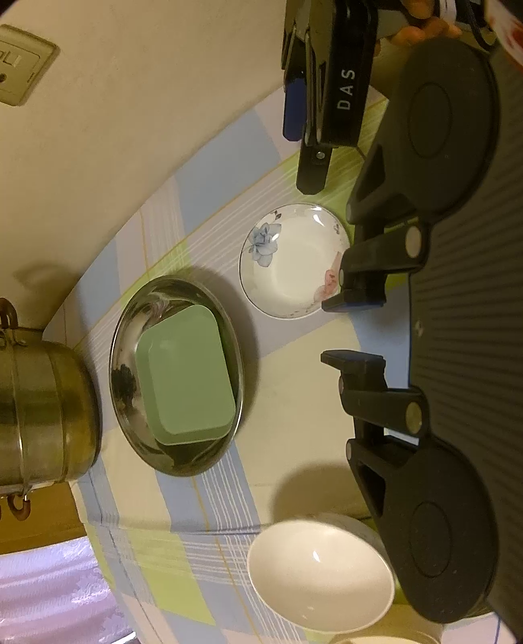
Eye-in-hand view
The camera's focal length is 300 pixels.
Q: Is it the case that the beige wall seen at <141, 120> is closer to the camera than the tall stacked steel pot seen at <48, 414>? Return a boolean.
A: True
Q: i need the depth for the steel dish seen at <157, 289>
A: About 321 millimeters.
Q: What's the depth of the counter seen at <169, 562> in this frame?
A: About 332 millimeters.
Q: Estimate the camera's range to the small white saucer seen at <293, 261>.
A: About 271 millimeters.
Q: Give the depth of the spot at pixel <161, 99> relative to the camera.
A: About 273 millimeters.
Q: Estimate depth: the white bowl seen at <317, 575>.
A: About 197 millimeters.
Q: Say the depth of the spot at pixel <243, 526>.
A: About 273 millimeters.
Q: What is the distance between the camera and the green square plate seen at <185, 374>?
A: About 327 millimeters.
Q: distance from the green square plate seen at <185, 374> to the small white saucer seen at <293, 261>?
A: About 169 millimeters.
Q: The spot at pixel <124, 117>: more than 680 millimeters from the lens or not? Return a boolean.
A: False
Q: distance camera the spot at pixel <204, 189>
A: About 346 millimeters.
